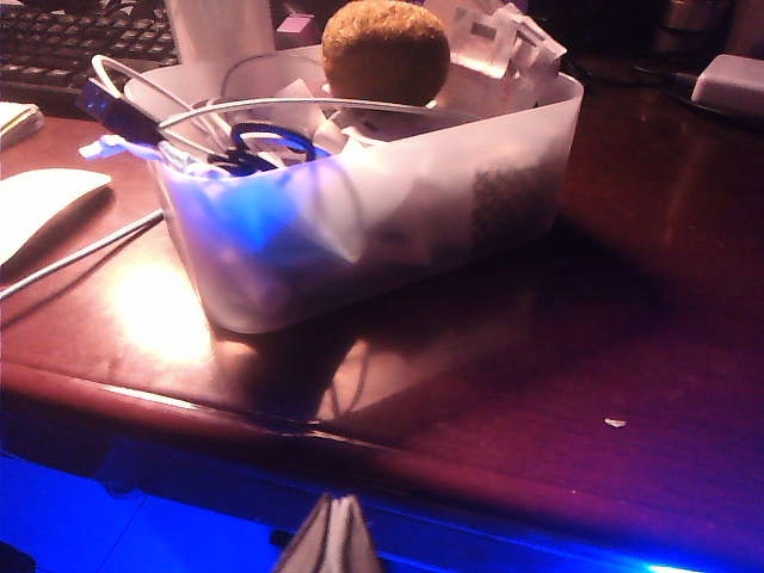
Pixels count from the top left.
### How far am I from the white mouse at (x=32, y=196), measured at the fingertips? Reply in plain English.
That's about 13.2 in.

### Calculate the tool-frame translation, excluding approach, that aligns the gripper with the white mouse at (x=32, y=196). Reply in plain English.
It's 8.5 in to the left and 1.3 in down in the gripper's frame.

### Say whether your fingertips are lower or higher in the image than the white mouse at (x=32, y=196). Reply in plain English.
In the image, the fingertips appear lower than the white mouse at (x=32, y=196).

